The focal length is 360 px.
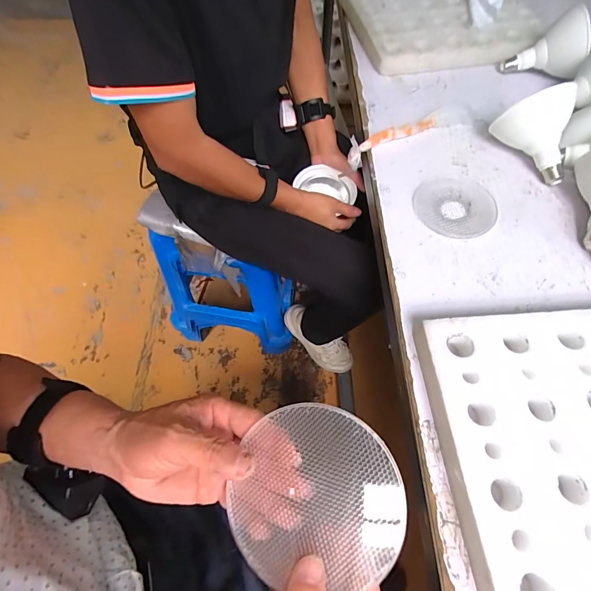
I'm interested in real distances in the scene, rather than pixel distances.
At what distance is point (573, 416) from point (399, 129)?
1.527 ft

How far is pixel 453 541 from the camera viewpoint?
0.33 meters

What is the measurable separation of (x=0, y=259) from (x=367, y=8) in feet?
5.05

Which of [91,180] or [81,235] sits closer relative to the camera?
[81,235]

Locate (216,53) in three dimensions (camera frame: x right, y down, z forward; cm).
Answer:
(-10.4, -31.8, 47.3)

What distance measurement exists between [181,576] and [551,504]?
38.5 centimetres

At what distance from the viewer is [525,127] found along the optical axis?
1.750 ft

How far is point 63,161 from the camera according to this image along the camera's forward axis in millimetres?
1766

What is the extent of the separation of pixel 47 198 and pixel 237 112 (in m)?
1.43

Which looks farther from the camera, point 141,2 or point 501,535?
point 141,2

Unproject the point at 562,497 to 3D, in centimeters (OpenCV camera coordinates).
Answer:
(23.9, 18.1, 32.3)

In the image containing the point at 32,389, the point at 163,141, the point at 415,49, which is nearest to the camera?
the point at 32,389

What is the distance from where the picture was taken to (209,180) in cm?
51.8

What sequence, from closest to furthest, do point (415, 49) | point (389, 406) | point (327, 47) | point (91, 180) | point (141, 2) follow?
point (141, 2), point (415, 49), point (389, 406), point (327, 47), point (91, 180)

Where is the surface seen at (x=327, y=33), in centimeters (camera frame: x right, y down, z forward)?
(11.8, -97.3, 133.7)

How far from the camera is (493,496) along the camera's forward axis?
1.050 ft

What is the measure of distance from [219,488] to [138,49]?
43.7cm

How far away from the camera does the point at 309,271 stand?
0.70m

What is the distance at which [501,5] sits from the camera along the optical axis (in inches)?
28.70

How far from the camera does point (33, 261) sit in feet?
4.69

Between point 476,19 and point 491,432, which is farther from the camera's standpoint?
point 476,19

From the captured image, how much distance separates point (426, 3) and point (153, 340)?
1226 millimetres

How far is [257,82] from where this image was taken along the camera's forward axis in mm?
537
